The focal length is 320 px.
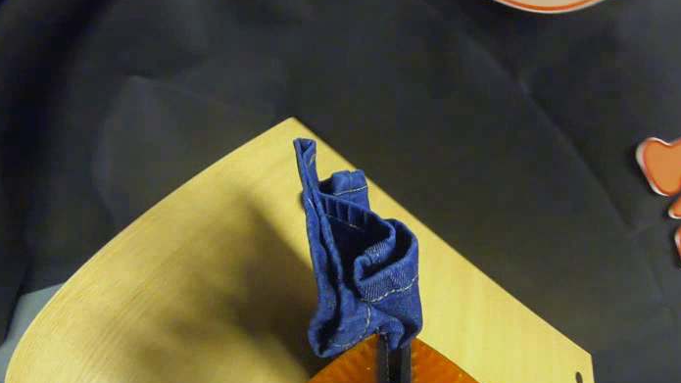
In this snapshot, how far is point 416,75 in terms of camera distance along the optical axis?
42.8cm

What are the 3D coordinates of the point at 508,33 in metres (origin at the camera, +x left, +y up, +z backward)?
(-0.204, 0.239, -0.317)

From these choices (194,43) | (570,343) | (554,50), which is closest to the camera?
(554,50)

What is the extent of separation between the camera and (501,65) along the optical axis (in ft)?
1.15

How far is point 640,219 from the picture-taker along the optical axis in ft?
1.13

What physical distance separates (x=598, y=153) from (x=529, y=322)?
1.647 feet

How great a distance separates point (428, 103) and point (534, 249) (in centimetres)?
37.2

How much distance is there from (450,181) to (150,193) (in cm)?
68.2

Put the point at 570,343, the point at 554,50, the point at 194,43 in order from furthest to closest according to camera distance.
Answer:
the point at 570,343, the point at 194,43, the point at 554,50

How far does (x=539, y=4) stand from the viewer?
261mm

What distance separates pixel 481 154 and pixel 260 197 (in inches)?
13.57

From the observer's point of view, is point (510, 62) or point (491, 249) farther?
point (491, 249)

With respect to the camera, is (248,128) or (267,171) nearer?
(267,171)

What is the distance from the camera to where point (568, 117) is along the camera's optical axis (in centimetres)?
33.6

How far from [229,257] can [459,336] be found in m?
0.40

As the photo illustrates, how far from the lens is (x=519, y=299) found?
61.7 centimetres

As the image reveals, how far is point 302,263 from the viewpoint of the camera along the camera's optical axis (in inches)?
15.54

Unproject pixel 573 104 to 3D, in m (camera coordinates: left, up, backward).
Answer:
(-0.305, 0.141, -0.321)

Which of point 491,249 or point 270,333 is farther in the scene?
point 491,249

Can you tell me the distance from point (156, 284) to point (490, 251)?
0.58 metres

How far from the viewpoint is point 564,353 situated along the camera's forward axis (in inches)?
22.34

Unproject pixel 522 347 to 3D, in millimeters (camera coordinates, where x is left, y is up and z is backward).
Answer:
(-376, -381, -509)

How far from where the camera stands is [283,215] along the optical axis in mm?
442
